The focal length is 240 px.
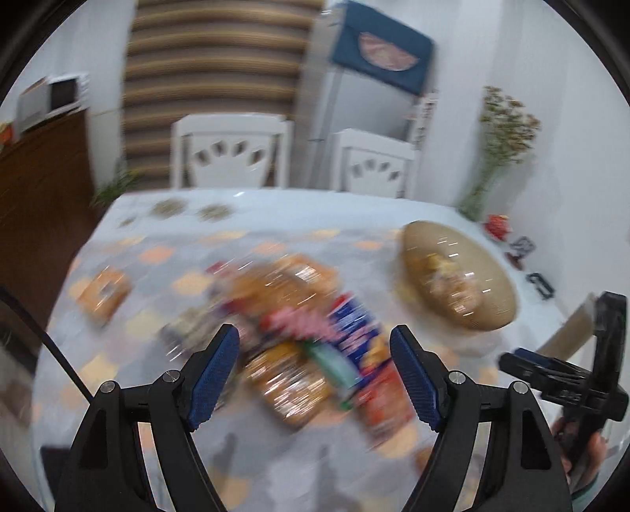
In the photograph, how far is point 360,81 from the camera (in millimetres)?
904

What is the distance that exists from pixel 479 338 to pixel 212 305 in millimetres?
415

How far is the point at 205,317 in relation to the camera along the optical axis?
22.0 cm

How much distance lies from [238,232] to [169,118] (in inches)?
57.73

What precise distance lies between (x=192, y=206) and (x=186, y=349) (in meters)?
0.36

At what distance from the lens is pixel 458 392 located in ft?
0.20

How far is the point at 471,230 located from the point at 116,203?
1.09m

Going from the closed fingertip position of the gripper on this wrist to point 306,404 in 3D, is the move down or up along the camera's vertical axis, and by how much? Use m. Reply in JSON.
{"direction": "down", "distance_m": 0.093}

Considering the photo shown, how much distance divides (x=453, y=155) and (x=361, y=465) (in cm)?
96.7

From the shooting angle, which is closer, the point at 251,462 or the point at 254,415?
the point at 251,462

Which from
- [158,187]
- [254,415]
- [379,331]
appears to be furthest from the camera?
[158,187]

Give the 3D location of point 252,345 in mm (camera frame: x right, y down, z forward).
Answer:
(-57, 80, 219)

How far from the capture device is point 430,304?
0.31 metres

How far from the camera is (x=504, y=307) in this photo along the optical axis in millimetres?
339

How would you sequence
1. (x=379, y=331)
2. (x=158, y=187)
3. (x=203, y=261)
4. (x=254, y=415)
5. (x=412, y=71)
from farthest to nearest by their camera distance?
(x=158, y=187) > (x=412, y=71) > (x=203, y=261) > (x=379, y=331) > (x=254, y=415)

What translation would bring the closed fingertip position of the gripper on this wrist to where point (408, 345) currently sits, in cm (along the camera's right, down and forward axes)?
(4.1, 0.1, -3.7)

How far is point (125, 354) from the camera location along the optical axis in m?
0.20

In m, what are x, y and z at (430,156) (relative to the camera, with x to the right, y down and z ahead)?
(0.490, -0.442, 0.852)

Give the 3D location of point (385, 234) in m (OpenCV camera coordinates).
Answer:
(0.167, -0.066, 0.531)

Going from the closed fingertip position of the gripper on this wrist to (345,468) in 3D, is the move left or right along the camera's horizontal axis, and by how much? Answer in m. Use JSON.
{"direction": "right", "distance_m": 0.032}

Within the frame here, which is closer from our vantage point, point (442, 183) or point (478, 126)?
point (478, 126)

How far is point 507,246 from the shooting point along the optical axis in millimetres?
723

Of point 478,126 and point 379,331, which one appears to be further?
point 478,126

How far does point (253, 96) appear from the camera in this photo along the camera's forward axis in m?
1.30

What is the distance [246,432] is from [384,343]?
0.18m

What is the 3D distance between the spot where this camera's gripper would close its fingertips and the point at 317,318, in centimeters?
8.2

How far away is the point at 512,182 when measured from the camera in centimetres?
65.8
